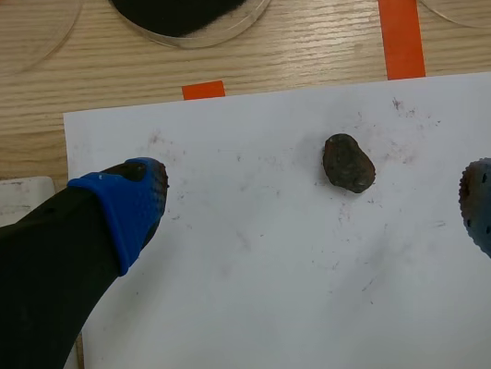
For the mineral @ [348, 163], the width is 1.1 inches.
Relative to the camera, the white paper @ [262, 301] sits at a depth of 6.9 inches.
